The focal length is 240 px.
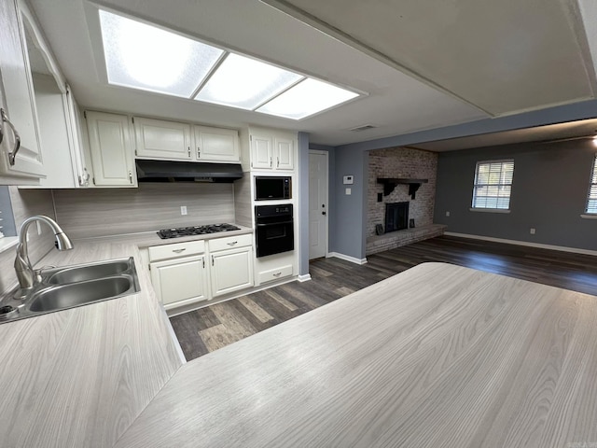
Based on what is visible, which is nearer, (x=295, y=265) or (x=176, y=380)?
(x=176, y=380)

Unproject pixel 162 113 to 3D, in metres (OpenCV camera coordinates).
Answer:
(-1.39, -1.13, 2.41)

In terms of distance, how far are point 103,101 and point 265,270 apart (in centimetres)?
248

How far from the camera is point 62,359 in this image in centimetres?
76

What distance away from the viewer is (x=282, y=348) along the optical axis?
76 centimetres

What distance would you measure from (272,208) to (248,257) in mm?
723

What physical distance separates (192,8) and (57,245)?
1.26m

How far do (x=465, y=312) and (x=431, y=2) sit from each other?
1.05 meters

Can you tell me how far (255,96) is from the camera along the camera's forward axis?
2016 millimetres

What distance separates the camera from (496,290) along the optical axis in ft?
3.83

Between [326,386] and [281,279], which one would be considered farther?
[281,279]

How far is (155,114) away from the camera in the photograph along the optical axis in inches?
96.5

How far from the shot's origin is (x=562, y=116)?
7.32 feet

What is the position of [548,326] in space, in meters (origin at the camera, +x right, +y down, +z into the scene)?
(0.93, 0.38, 0.88)

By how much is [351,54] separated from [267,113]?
1258 mm

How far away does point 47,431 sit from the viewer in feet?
1.71

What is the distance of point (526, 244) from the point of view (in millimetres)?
5555

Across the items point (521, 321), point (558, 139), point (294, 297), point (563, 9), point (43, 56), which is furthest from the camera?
point (558, 139)

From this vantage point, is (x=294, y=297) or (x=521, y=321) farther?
(x=294, y=297)

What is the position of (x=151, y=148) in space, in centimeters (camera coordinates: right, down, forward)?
(-160, -82, 257)

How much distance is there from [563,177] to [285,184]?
605cm

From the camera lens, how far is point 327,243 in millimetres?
4793

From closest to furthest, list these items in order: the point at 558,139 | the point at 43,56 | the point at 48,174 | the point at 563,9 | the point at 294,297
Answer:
the point at 563,9
the point at 43,56
the point at 48,174
the point at 294,297
the point at 558,139
